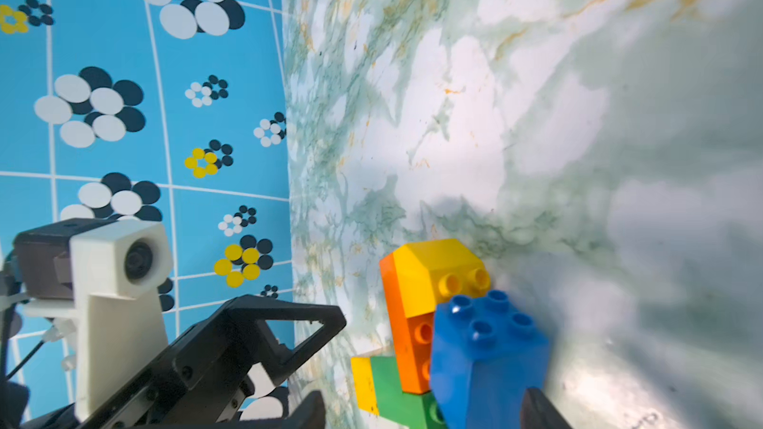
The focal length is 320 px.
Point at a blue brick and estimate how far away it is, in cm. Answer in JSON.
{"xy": [489, 348], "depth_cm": 10.3}
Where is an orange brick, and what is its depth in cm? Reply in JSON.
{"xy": [413, 332], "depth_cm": 14.5}
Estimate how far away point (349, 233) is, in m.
0.289
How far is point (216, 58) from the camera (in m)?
0.544
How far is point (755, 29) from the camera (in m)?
0.071
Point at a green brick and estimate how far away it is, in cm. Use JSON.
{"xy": [410, 409], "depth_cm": 14.8}
